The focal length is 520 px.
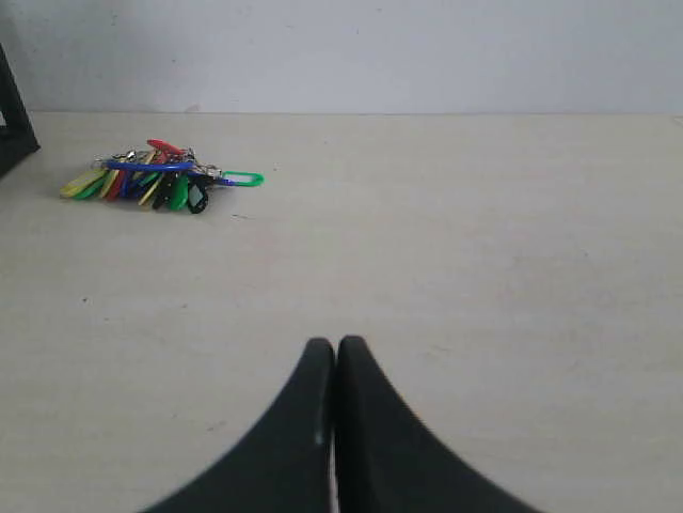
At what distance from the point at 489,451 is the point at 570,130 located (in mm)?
459

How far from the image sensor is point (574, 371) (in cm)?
33.1

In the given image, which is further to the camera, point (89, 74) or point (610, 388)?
point (89, 74)

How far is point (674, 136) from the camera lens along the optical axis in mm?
608

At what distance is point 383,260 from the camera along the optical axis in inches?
16.89

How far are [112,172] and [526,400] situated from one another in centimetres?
42.0

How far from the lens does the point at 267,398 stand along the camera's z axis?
319 millimetres

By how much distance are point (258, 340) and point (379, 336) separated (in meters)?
0.082

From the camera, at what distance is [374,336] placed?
35.9 centimetres

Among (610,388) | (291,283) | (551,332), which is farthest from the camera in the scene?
(291,283)

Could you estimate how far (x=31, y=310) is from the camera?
38.9 centimetres

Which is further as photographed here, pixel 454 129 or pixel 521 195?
pixel 454 129

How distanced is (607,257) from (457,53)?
0.319 meters

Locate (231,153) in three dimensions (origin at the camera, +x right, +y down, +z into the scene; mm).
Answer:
(-124, -93, 599)

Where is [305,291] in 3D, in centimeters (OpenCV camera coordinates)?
(-2.6, 4.3, 39.9)

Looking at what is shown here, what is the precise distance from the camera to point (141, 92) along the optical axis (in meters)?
0.688

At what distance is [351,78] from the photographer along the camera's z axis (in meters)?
0.657
